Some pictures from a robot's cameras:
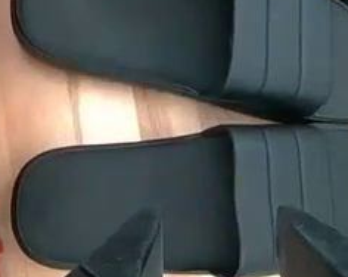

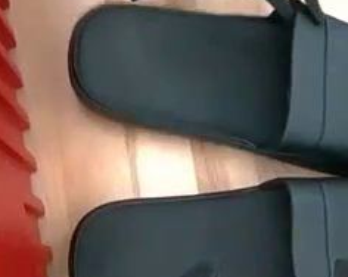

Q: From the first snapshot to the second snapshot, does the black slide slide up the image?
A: No.
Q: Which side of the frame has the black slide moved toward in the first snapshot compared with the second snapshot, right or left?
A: Left.
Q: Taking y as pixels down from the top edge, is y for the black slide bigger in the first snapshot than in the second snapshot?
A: No.
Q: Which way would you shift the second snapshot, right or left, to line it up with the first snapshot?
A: Left.
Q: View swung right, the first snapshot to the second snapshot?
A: No.
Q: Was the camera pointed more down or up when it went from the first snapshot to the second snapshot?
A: Up.
